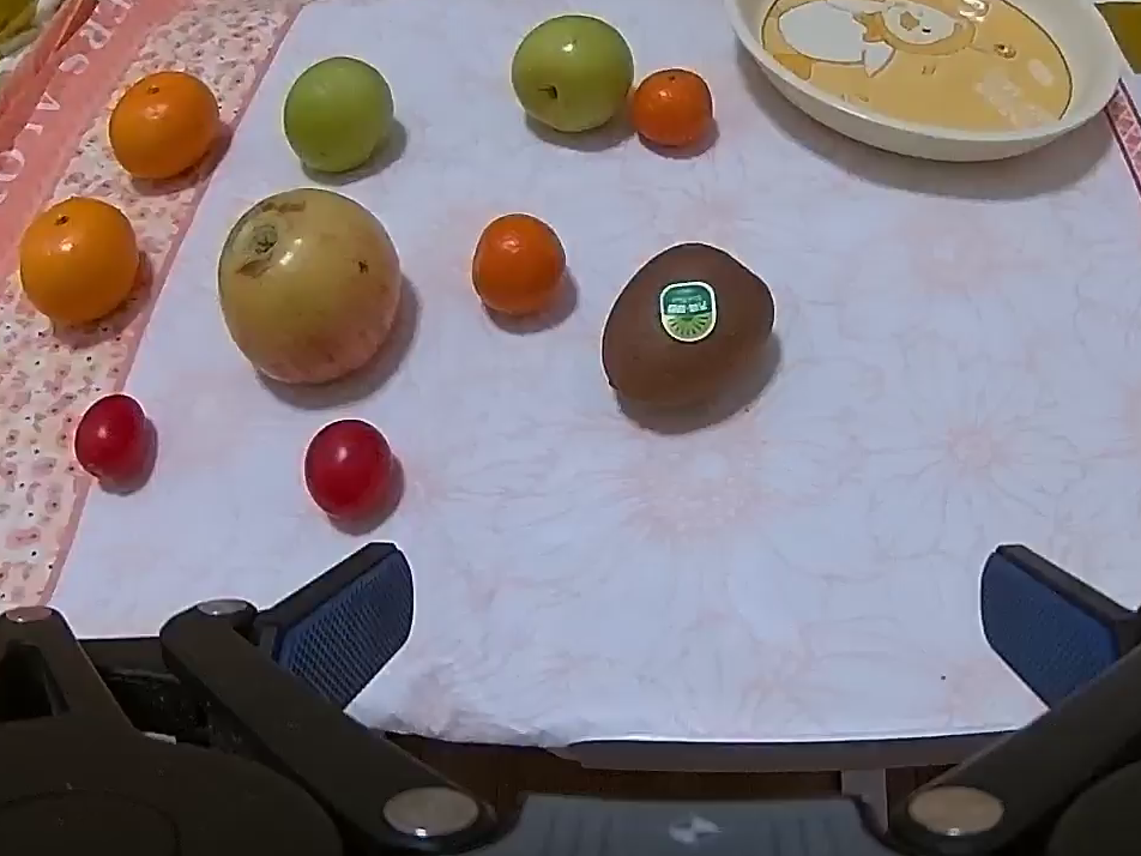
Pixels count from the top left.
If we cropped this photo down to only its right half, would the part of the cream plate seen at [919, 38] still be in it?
yes

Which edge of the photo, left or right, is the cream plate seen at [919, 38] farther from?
left

